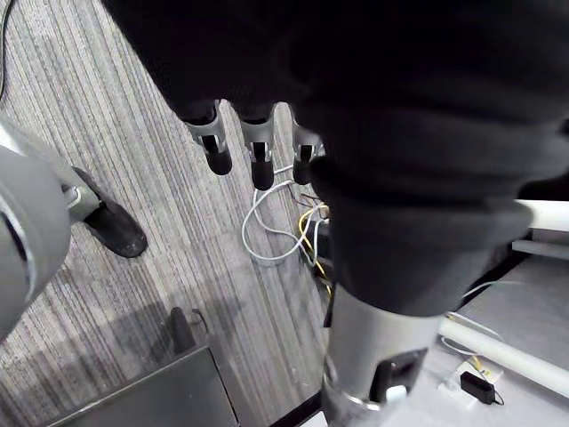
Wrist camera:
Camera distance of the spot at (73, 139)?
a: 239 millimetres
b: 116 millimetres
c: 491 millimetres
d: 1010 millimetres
c
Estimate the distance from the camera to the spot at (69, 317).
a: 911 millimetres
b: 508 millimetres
b
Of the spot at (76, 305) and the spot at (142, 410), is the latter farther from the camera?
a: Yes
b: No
b
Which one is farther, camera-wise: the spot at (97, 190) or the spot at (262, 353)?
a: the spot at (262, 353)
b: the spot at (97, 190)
a
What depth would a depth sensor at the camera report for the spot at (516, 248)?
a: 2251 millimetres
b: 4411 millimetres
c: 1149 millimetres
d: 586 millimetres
c
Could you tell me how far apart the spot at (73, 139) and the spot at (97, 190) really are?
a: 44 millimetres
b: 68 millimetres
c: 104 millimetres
c
